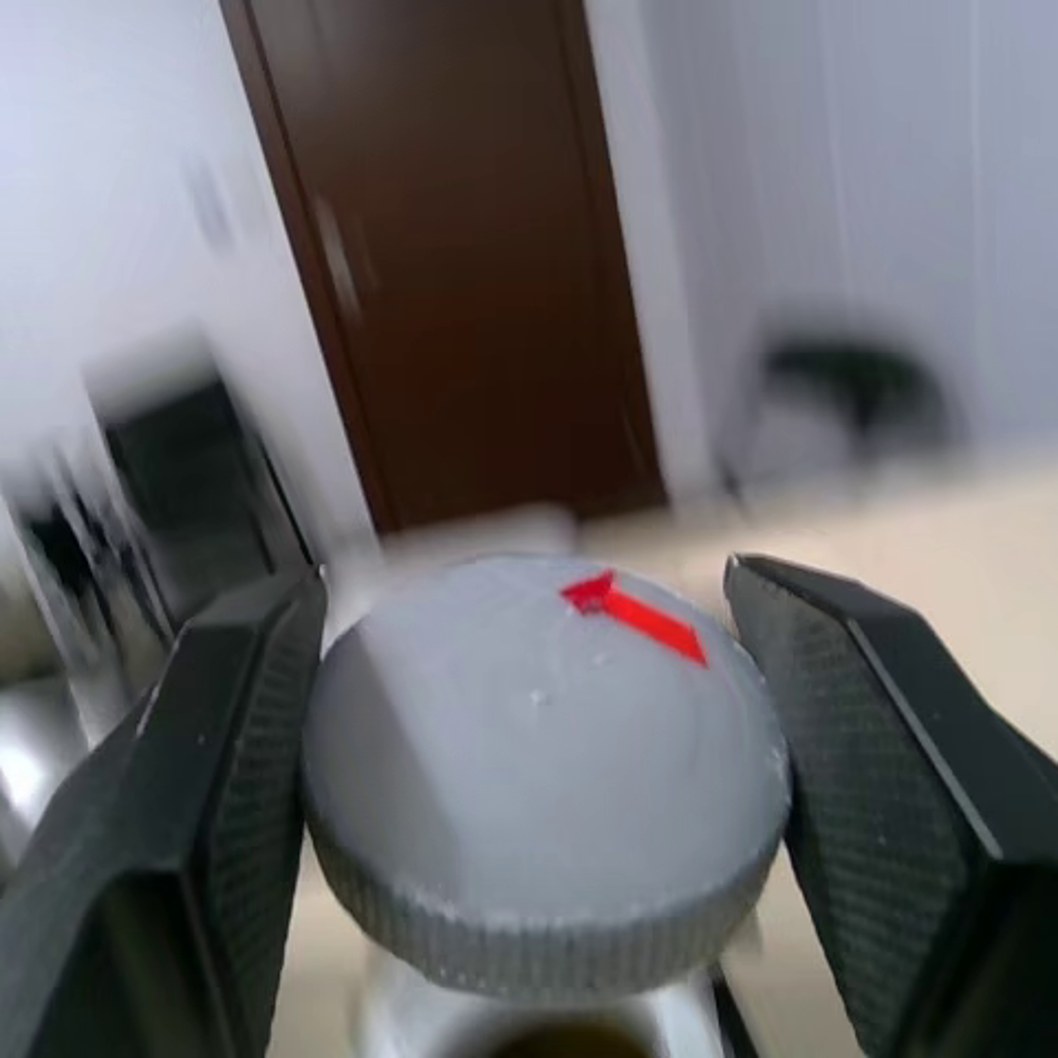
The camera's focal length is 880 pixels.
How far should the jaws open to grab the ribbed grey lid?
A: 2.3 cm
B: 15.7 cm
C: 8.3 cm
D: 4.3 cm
D
